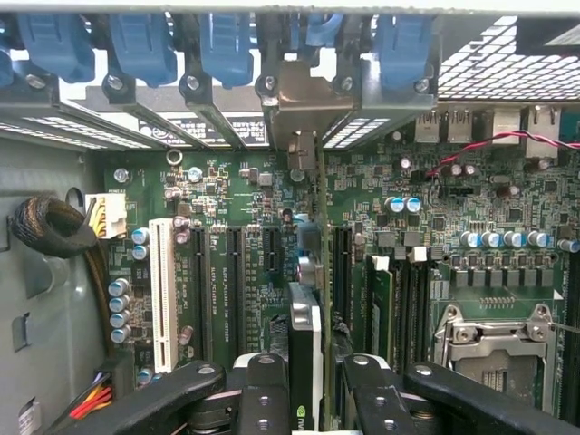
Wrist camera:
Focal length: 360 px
Check: pixel column 455, row 277 nearer than 29 centimetres to camera? Reply YES or NO.
Answer: YES.
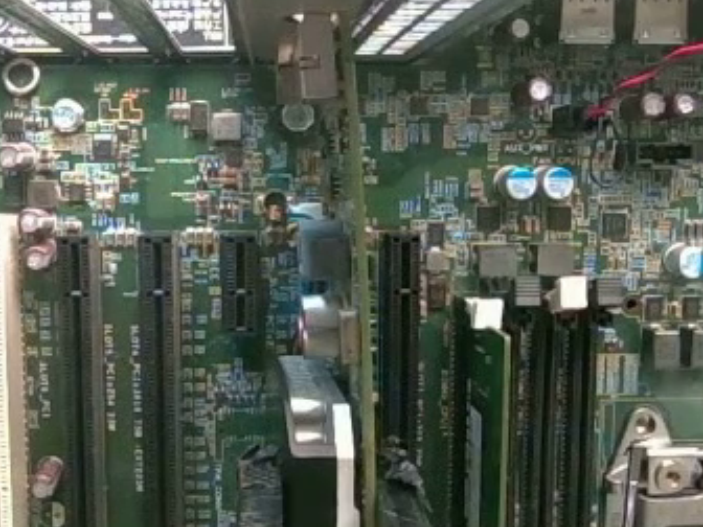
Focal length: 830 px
Check: pixel column 237, row 346 nearer than 9 centimetres to camera? Reply YES or NO.
Answer: NO.
